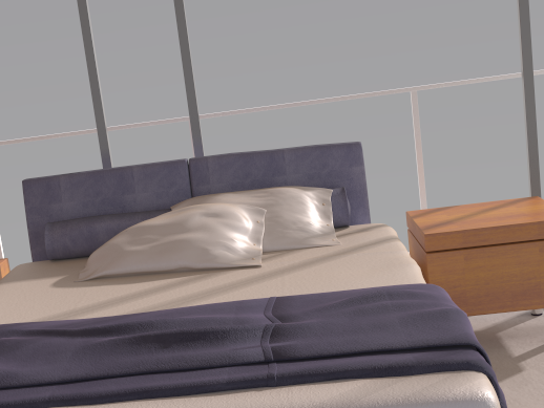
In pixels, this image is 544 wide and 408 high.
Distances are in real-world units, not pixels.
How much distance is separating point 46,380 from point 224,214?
1578mm

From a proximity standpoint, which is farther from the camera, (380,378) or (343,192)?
(343,192)

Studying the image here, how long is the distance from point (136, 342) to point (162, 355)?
0.14 meters

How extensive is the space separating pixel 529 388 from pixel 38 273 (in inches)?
85.3

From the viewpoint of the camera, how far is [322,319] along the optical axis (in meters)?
2.90

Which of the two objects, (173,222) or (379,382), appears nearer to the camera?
(379,382)

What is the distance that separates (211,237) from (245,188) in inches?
24.8

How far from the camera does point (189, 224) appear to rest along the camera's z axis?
4014mm

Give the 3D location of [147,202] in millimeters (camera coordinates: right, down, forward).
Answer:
(-610, -6, 4533)

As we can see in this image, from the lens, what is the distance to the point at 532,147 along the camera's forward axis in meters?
4.94

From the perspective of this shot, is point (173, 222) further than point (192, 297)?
Yes

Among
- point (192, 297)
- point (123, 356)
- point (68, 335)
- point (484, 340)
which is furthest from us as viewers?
point (484, 340)

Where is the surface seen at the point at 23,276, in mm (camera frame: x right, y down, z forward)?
(-1134, 330, 4168)

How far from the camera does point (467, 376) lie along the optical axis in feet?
7.96

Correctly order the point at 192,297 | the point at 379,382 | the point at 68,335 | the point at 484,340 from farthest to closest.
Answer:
the point at 484,340 → the point at 192,297 → the point at 68,335 → the point at 379,382

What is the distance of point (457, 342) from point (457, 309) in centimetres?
26

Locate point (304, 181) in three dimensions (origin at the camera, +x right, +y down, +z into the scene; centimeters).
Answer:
(15, -10, 452)

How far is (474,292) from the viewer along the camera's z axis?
4.13 metres

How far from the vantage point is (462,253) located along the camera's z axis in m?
4.09

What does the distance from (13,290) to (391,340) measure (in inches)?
75.8

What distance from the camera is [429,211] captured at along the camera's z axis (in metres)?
4.57

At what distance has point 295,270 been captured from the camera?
3701 mm

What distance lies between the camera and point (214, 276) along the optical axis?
375cm
